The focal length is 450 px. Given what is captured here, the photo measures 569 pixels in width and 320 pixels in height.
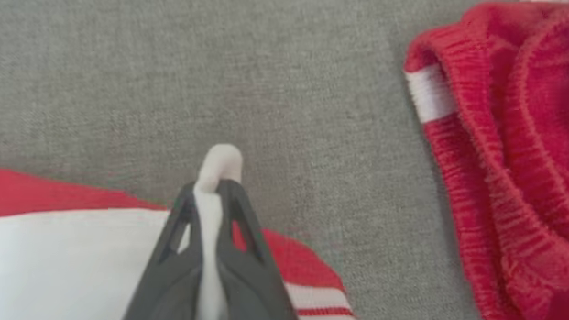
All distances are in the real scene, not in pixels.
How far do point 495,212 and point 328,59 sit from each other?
77 mm

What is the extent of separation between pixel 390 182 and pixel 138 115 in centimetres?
9.3

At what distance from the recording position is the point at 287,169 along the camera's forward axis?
160 mm

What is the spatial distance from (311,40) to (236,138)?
47 millimetres

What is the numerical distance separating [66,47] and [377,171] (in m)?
0.124

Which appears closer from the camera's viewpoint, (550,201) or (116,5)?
(550,201)

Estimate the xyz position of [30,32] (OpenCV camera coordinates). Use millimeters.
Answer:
(-96, -49, 160)

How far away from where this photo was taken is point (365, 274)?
15.7 centimetres

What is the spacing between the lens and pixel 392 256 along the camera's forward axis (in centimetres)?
15.9

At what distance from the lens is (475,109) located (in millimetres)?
145

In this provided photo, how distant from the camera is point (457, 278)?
161 millimetres

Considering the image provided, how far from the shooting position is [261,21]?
0.171m

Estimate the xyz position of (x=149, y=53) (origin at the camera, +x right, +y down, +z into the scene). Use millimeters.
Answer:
(-50, -40, 163)

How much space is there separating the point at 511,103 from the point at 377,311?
7.8 centimetres

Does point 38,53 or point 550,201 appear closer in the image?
point 550,201

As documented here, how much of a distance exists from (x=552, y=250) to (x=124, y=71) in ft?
0.482

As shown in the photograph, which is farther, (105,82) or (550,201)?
(105,82)

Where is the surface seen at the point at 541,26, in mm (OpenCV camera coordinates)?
(75, -39, 142)

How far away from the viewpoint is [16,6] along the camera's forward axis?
6.36 inches

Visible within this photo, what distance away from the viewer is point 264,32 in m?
0.170

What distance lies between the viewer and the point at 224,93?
163 mm
